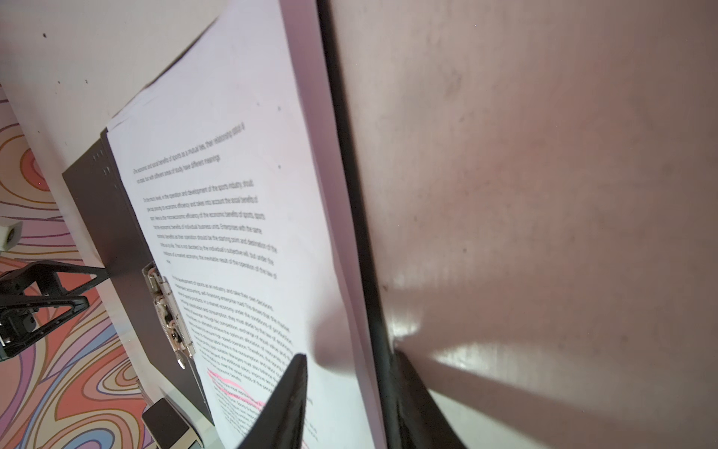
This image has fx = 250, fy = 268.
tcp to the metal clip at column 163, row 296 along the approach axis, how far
The metal clip at column 163, row 296 is 11.2cm ahead.
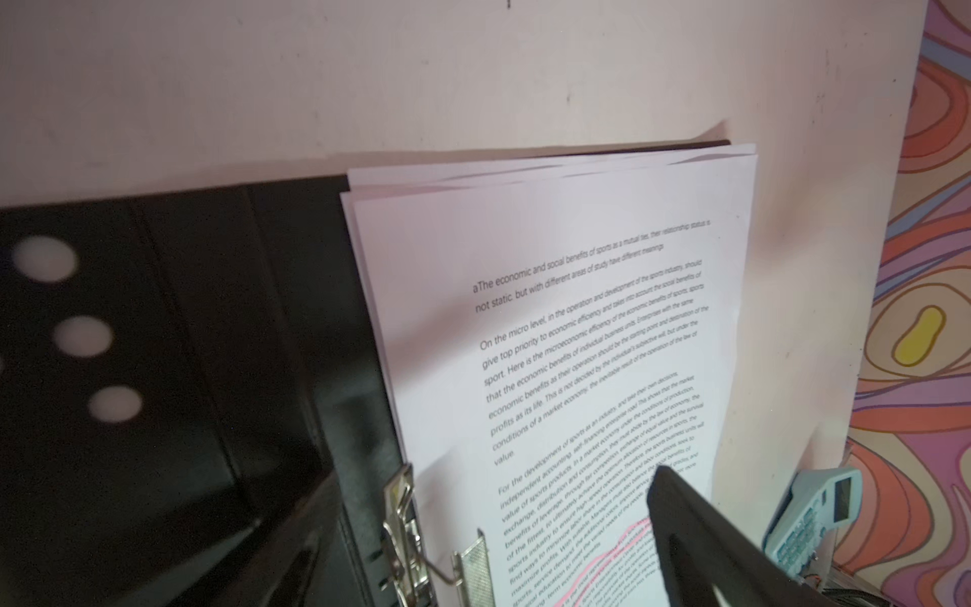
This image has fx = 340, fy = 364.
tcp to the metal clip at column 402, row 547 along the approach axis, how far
The metal clip at column 402, row 547 is 0.7cm ahead.
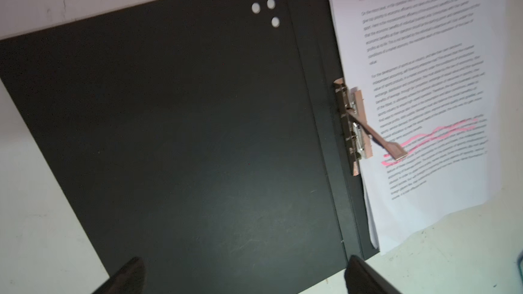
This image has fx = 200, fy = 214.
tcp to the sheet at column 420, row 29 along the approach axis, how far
The sheet at column 420, row 29 is 19.1cm ahead.
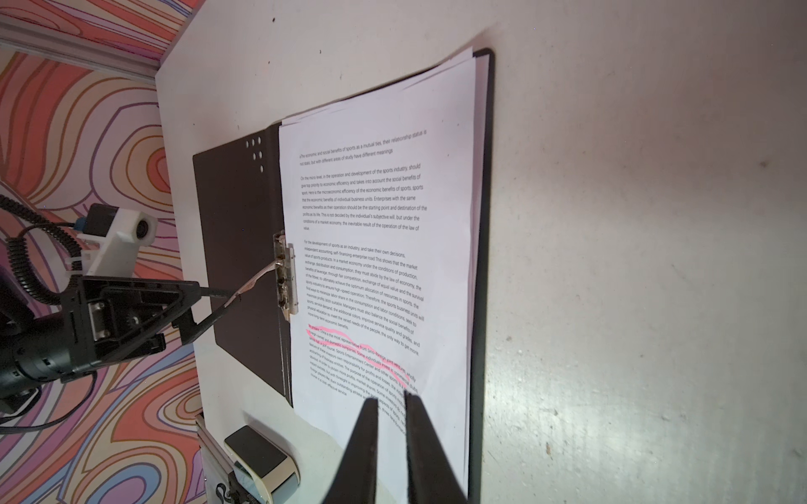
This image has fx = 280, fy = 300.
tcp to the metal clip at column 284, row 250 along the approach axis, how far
The metal clip at column 284, row 250 is 22.0cm ahead.
